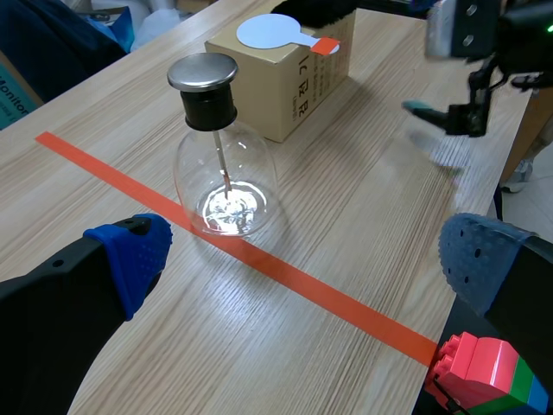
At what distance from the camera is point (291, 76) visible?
35.8 centimetres

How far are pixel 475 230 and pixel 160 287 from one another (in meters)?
0.273

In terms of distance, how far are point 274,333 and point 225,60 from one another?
209 millimetres

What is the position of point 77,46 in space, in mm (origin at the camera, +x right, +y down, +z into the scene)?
(-349, -292, 581)

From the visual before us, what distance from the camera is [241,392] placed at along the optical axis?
0.816 ft

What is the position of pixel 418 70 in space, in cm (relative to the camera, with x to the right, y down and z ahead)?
(19.7, -20.5, 47.7)

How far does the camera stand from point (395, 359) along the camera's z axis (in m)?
0.255

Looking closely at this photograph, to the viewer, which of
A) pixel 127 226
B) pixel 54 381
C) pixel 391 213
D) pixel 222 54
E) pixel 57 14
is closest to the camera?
pixel 54 381

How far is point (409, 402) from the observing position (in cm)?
23.8

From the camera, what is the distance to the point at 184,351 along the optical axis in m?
0.269

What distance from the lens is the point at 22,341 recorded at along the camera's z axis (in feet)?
0.203

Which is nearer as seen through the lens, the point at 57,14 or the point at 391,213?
the point at 391,213

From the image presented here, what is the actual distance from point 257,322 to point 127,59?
1.639 ft

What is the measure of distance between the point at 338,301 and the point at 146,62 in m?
0.486

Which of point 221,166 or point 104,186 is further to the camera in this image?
point 104,186

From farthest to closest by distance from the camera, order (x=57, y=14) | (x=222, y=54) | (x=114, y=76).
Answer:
(x=57, y=14) > (x=114, y=76) > (x=222, y=54)

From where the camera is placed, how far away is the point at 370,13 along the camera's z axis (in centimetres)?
59.8

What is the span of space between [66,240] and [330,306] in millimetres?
269

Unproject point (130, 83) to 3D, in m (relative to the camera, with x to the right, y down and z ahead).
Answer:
(-0.225, -0.198, 0.508)

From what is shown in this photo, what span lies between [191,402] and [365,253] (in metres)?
0.186

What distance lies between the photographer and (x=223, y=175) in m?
0.278

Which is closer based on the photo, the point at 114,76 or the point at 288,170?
the point at 288,170

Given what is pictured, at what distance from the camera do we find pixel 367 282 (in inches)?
11.56
